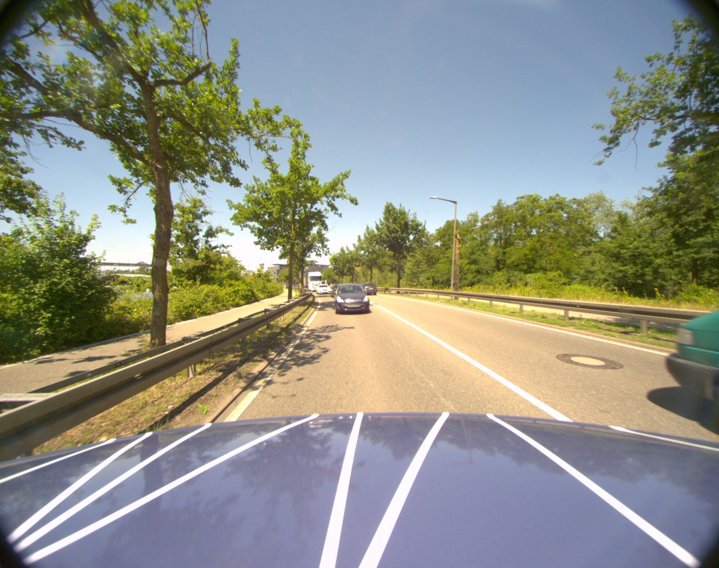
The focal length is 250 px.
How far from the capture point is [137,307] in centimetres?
1038

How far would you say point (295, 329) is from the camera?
8632 mm

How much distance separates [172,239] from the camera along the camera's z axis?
1520 centimetres

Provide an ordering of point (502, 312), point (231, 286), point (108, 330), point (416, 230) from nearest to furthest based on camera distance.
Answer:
point (108, 330) → point (502, 312) → point (231, 286) → point (416, 230)

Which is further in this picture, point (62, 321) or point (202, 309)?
point (202, 309)

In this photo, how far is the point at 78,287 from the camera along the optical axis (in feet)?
18.5

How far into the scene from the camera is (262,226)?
47.0ft

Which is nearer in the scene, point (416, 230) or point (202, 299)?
point (202, 299)

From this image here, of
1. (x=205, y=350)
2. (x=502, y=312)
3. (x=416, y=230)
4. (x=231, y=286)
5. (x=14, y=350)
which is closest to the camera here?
(x=205, y=350)

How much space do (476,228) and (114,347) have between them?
38748mm

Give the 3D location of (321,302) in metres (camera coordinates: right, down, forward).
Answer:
(-3.09, 1.54, 20.60)

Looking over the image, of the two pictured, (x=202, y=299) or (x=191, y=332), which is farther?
(x=202, y=299)

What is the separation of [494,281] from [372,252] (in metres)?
18.6

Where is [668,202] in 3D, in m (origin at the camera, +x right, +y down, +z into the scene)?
(19.99, -5.24, 16.35)

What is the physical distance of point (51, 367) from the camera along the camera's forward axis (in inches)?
188

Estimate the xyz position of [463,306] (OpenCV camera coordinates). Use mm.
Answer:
(5730, 1252, 13951)

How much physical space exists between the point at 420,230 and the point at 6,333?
2530 cm

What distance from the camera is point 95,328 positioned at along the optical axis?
6097 mm

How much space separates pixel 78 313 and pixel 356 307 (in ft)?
30.1

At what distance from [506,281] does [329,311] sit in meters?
22.7

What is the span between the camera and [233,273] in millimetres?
17895

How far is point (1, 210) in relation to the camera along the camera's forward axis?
9355 mm

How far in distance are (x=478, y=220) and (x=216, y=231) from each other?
33.0 metres
